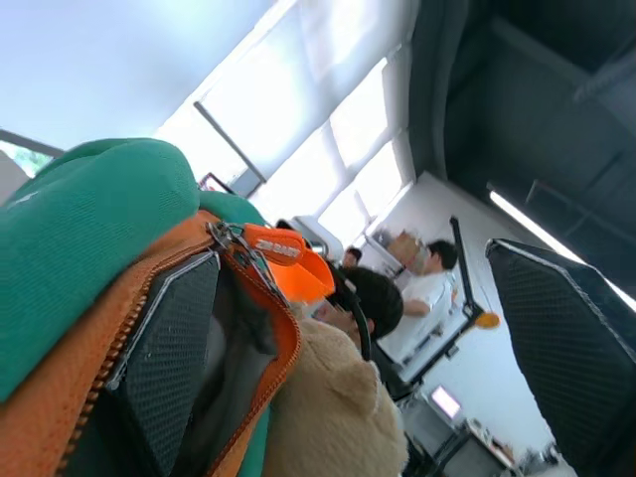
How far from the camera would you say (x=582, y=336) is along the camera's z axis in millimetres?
66

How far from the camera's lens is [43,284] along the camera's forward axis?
0.205 feet

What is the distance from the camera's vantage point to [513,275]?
92 millimetres

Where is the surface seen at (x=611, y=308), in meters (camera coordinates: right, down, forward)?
(0.049, 0.011, 0.065)

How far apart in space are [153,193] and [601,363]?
0.298 ft

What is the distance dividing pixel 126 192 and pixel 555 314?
0.289ft

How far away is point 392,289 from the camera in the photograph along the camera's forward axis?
94.9cm

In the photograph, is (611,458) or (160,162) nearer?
(611,458)

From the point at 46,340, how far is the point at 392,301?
3.033 ft

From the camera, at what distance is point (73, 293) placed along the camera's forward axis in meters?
0.07

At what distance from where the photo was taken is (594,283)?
70mm

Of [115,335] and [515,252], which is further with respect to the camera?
[515,252]

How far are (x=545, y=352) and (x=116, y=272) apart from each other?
8.6cm

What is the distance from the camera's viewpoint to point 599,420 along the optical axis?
6.3 centimetres

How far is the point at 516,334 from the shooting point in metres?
0.09

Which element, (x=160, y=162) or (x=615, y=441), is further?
(x=160, y=162)

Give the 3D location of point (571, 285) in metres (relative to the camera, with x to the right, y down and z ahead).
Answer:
(0.046, 0.008, 0.070)

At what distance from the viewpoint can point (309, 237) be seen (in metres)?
0.23

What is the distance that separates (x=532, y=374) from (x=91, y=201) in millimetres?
97

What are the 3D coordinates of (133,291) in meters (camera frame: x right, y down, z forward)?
(-0.031, 0.009, 0.066)

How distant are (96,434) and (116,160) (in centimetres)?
5.5
